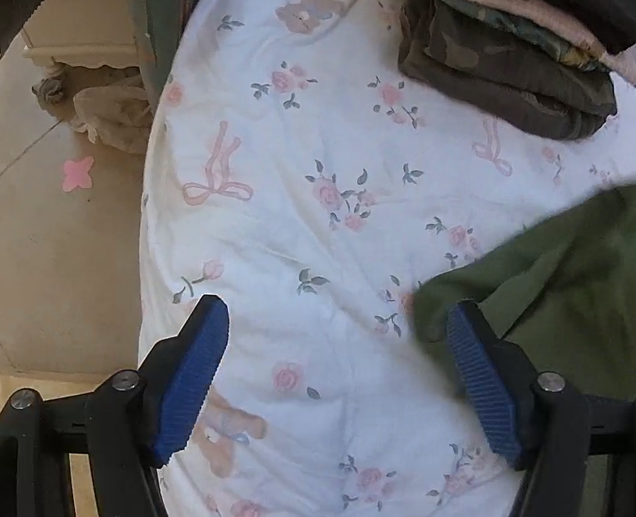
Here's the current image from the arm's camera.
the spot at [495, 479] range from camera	0.254 meters
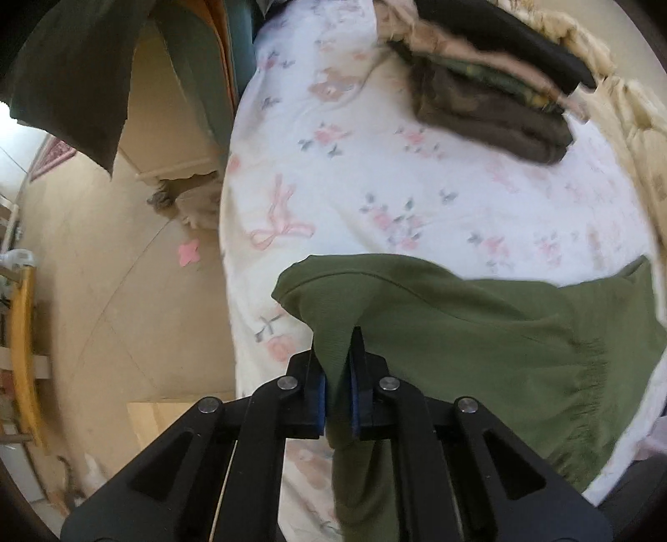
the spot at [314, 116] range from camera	0.214 meters
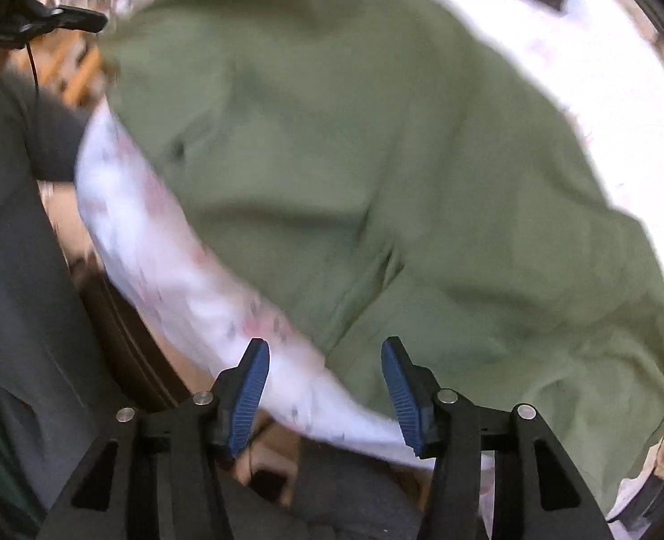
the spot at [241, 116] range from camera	0.192 meters
